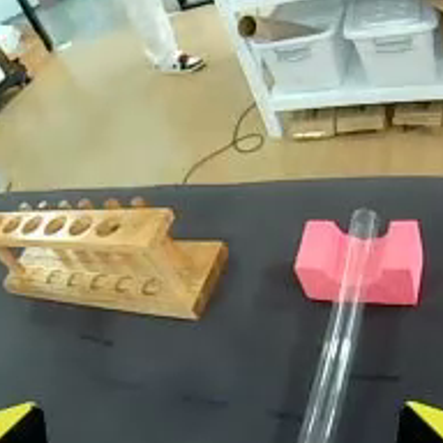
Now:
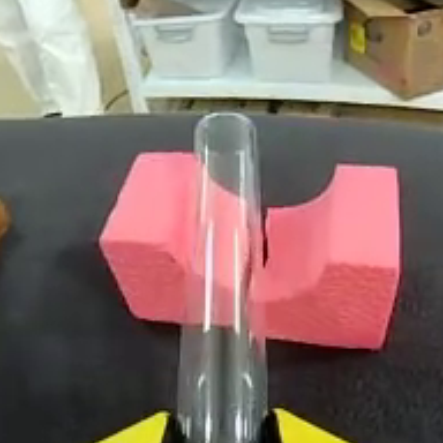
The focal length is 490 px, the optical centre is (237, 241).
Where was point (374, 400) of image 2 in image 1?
[414, 327]
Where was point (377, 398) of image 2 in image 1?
[416, 326]
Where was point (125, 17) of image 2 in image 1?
[245, 42]
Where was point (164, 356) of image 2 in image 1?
[321, 313]
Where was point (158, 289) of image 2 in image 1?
[317, 283]
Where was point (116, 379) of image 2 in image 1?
[300, 325]
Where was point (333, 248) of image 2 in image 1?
[388, 261]
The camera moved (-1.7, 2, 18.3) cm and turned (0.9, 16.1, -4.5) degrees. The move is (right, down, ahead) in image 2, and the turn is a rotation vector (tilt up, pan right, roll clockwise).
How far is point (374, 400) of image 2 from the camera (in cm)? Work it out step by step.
Match in image 1: (414, 327)
Lens distortion: too large to triangulate
Depth by eye ≈ 13.4 cm
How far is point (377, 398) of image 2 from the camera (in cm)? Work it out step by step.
Match in image 1: (416, 326)
Lens distortion: too large to triangulate
Depth by eye ≈ 13.4 cm
